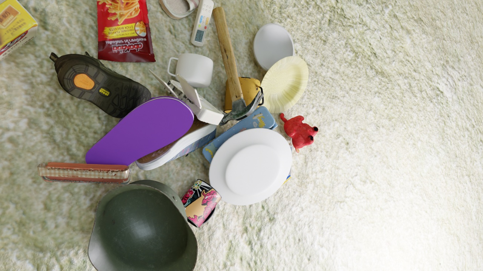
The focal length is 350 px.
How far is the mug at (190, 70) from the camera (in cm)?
89.0
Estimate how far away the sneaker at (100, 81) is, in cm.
78.3
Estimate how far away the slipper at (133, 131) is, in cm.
80.5
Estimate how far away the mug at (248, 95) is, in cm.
95.7
